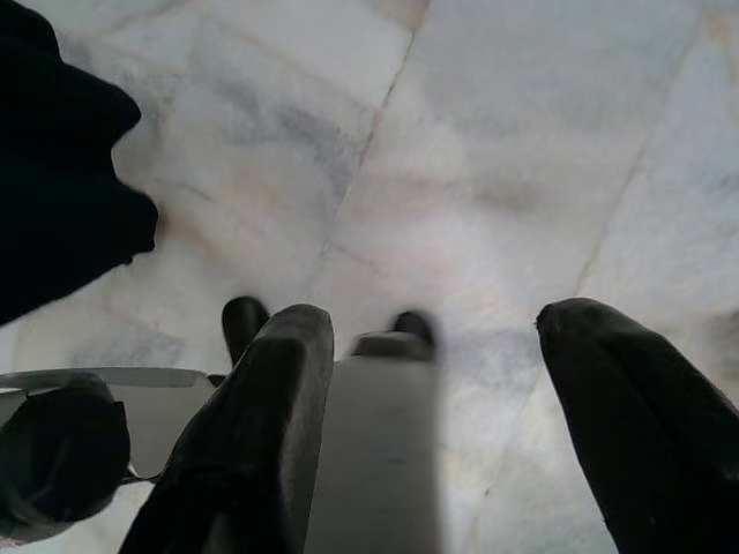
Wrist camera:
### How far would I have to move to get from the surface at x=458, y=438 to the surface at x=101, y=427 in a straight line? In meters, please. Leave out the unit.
0.448

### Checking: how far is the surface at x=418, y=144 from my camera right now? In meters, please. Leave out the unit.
0.622

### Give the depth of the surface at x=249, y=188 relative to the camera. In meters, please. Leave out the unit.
0.648

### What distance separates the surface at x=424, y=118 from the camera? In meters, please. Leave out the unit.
0.621

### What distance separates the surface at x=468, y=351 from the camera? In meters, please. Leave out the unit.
0.618

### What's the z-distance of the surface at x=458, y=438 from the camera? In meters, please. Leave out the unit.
0.620

